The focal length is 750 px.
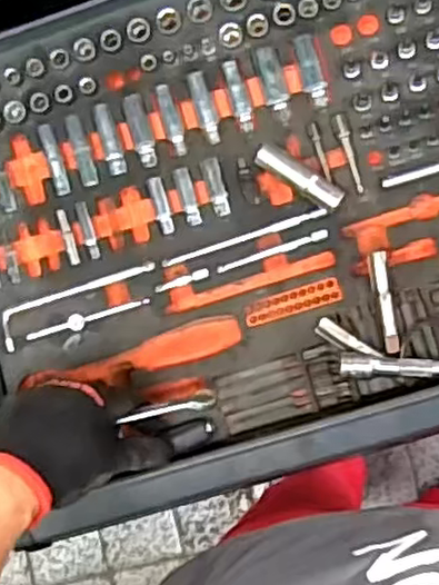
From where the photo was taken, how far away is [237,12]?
0.647 m

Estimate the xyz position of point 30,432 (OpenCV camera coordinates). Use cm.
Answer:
(-13.5, 10.1, 54.7)

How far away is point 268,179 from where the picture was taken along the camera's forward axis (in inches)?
25.34

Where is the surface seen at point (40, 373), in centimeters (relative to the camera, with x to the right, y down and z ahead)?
(-15.7, 7.2, 67.1)

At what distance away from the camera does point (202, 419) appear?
632 mm

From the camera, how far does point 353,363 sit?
58.3cm

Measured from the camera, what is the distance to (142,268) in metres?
0.658

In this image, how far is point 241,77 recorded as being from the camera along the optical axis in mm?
649

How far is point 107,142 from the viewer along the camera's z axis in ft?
2.189

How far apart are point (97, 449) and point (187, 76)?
326 mm

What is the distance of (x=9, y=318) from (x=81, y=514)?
7.20 inches

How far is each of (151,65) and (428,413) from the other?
0.372 m

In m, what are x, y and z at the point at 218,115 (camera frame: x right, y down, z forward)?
(0.000, -0.153, 0.654)

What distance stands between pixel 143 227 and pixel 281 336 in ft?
0.506

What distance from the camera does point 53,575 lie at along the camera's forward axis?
4.890ft

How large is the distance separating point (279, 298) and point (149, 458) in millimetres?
168

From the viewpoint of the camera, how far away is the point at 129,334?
66.7 centimetres

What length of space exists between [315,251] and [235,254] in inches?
2.74
